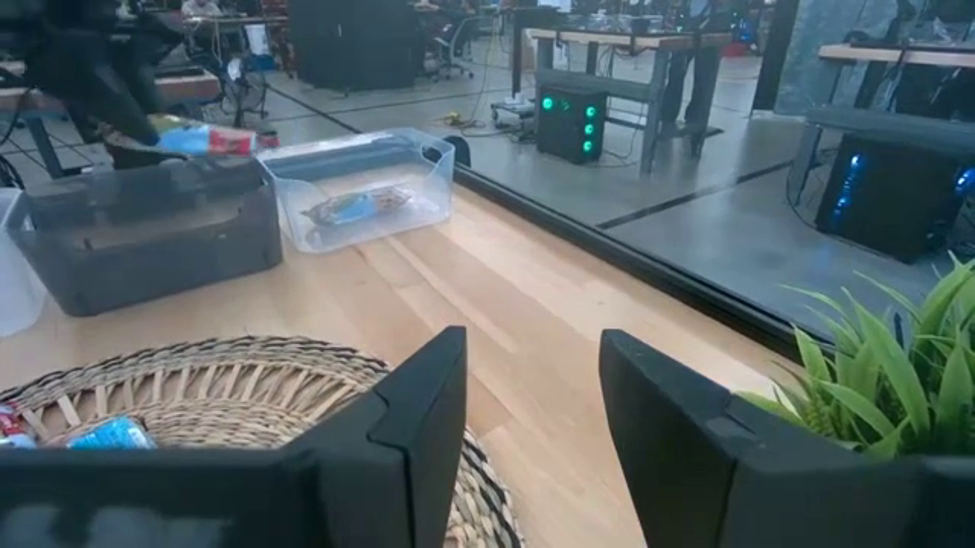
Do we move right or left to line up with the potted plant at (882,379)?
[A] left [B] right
[B] right
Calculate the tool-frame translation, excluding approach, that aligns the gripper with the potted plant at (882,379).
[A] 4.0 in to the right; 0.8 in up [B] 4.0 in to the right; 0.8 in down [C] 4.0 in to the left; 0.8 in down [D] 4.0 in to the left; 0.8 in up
[B] 4.0 in to the right; 0.8 in down
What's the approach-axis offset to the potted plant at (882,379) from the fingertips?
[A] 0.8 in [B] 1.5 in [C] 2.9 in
[A] 0.8 in
